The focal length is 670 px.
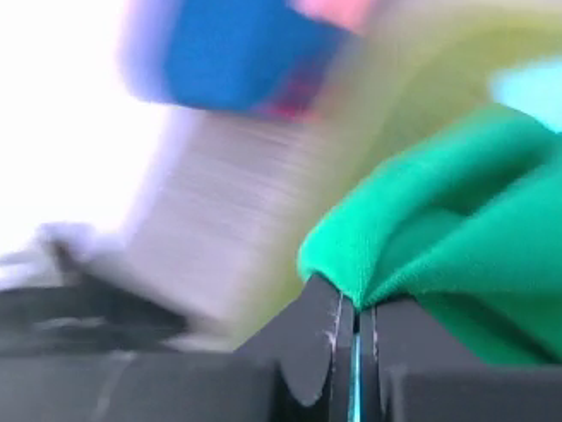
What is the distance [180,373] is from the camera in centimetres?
4.1

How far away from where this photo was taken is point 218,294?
69.8 cm

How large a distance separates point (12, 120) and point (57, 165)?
77 mm

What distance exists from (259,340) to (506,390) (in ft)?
0.202

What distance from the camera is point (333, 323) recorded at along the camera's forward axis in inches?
3.82

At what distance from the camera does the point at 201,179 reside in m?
0.784

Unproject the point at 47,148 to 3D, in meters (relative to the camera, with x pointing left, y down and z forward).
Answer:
(0.277, -0.076, 0.845)

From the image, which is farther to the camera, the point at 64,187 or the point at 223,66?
the point at 64,187

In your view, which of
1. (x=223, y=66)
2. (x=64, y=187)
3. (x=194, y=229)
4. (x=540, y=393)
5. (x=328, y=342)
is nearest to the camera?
(x=540, y=393)

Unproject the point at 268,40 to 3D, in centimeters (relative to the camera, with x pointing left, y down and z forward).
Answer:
(1.2, -16.6, 65.4)

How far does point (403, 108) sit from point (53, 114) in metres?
0.453

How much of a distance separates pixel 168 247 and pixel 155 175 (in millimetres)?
113

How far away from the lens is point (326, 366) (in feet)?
0.274

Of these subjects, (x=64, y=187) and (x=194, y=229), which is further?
(x=64, y=187)

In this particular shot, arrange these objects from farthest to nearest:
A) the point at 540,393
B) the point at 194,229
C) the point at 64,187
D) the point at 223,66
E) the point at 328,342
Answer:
the point at 64,187 → the point at 194,229 → the point at 223,66 → the point at 328,342 → the point at 540,393

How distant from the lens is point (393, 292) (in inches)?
4.46

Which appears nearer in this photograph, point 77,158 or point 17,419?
point 17,419

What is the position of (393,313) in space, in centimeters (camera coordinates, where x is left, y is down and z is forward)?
(-1.7, 1.5, 10.1)

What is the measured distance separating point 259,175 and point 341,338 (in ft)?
2.074

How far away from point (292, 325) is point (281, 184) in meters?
0.602

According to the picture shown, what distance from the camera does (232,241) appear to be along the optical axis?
713mm

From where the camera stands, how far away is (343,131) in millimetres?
671

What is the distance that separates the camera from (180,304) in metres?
0.728
